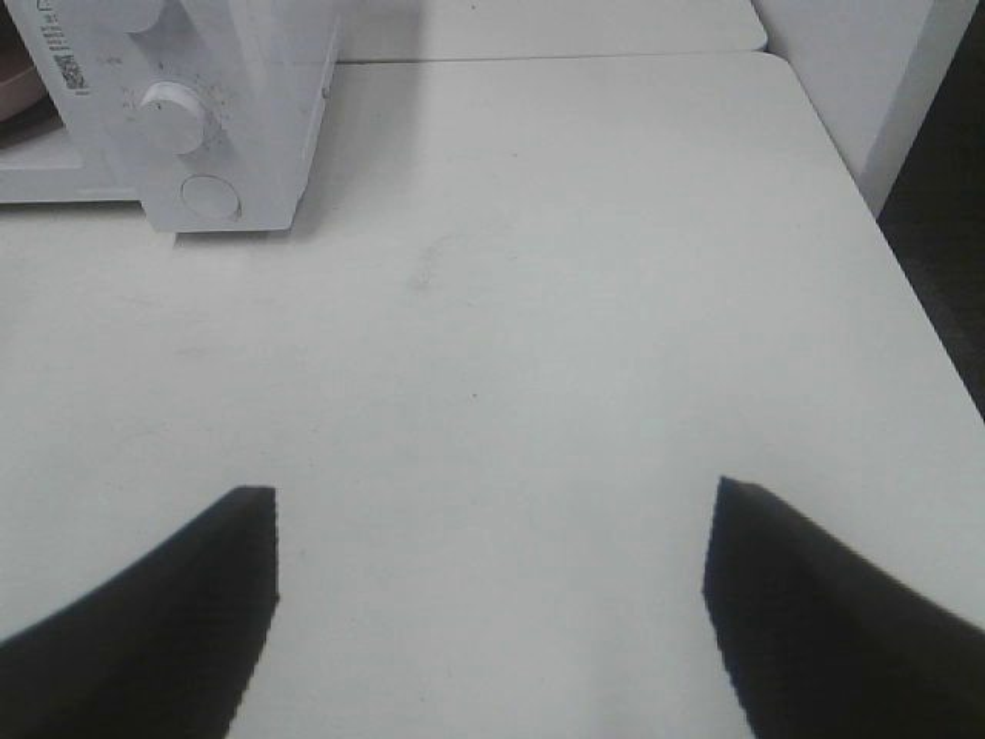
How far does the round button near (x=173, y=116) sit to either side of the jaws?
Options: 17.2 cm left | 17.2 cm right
17.2 cm left
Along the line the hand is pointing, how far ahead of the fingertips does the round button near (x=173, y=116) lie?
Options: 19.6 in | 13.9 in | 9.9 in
13.9 in
